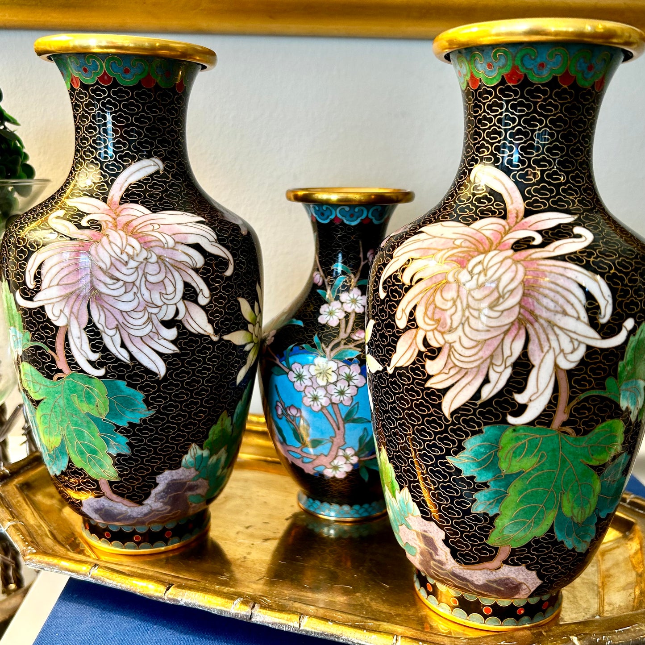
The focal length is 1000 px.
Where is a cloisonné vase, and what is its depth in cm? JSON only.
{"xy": [330, 359], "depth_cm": 54.2}
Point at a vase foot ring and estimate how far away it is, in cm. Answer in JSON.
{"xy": [486, 606], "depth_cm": 47.8}
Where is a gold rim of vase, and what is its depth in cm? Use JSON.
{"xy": [124, 46], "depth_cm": 46.7}
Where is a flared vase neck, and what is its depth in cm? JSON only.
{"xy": [534, 114], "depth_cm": 43.5}
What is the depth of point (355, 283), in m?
0.554
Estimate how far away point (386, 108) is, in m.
0.657
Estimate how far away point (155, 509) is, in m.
0.523
